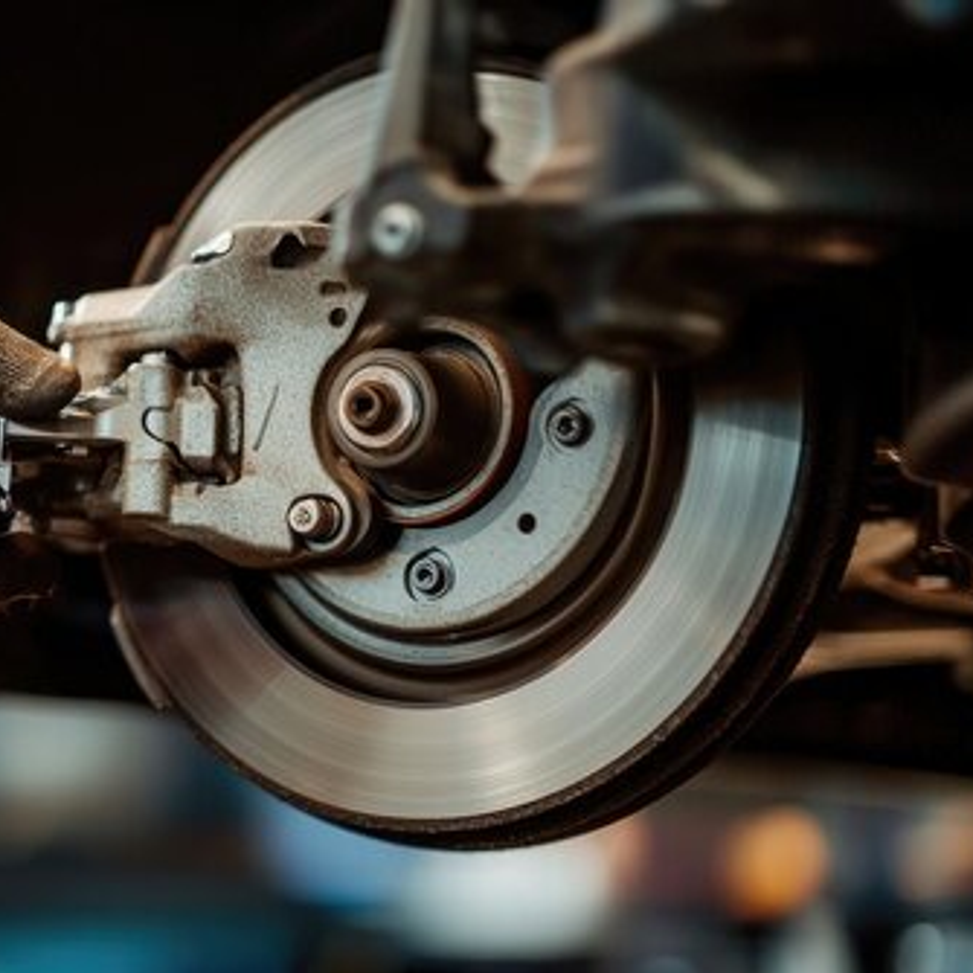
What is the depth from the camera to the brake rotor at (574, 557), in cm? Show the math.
Edges: (161, 261), (793, 665)
Actual span across the line of sight ~ 29.7 cm
Span in the image = sqrt((793 - 161)**2 + (665 - 261)**2) = 750 px
Focal length ~ 2430 px
Depth = focal length * actual span / span in the image = 2430 * 29.7 / 750 = 96.2 cm
